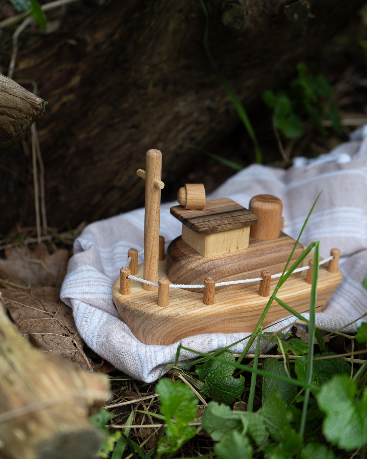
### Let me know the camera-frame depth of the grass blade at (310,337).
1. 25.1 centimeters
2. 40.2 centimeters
2.

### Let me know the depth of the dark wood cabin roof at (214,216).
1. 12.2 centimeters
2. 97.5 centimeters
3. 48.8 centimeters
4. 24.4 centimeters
3.

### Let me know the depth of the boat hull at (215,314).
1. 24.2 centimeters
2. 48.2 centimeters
2.

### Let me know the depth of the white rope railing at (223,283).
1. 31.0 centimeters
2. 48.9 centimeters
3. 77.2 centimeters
2.

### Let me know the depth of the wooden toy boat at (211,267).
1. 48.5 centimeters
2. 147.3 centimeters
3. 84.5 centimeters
1.

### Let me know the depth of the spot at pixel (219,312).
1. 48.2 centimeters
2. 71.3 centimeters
1.

